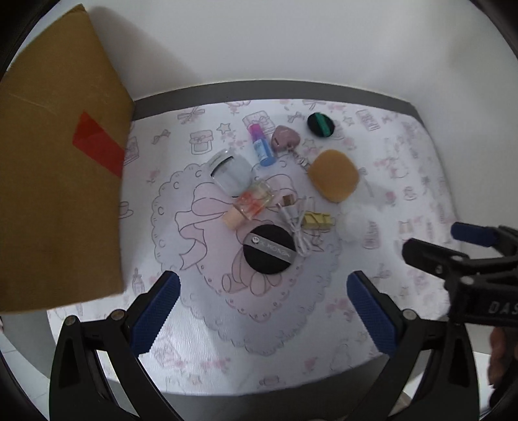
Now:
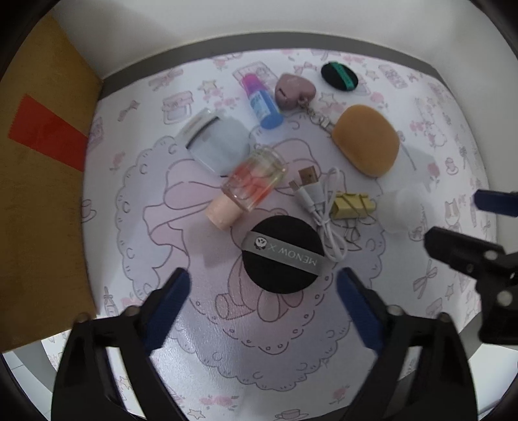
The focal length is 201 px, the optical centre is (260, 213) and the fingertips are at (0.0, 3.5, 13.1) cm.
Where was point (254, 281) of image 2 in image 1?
[250, 265]
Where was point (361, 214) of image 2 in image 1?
[322, 227]
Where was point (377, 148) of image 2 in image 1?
[339, 183]
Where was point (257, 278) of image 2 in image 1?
[252, 263]
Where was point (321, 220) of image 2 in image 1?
[294, 228]
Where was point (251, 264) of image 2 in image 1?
[248, 253]
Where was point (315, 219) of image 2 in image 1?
[290, 228]
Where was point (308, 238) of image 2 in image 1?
[285, 239]
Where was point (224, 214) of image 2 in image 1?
[233, 221]
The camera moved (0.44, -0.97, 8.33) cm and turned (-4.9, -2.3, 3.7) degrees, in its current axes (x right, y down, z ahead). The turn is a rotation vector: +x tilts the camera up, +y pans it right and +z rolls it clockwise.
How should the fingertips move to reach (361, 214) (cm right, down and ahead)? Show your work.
In image 1: (322, 227)
Lens distortion: too large to triangulate
Depth by eye ~ 14.7 cm
Right of the camera ~ 8.2 cm
Down from the camera ~ 0.1 cm
Offset = (right, down, depth) - fingertips = (8.2, 0.1, 14.7) - (0.0, 3.5, 13.1) = (8.2, -3.4, 1.6) cm
Between the fingers? no
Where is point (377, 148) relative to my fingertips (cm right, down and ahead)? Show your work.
In image 1: (339, 183)
Lens distortion: too large to triangulate
Depth by eye ~ 14.1 cm
Right of the camera ~ 9.9 cm
Down from the camera ~ -5.5 cm
Offset = (right, down, depth) - fingertips = (9.9, -5.5, 14.1) - (0.0, 3.5, 13.1) = (9.9, -9.0, 1.0) cm
Between the fingers? no
